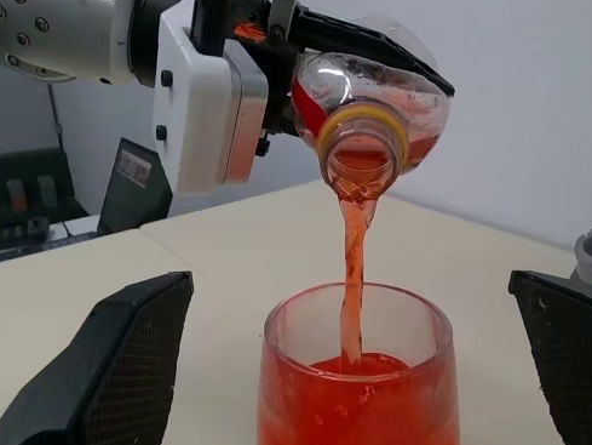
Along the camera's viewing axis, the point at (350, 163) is 17.0cm out.
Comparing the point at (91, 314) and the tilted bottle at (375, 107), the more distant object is the tilted bottle at (375, 107).
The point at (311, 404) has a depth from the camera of 14.0cm.
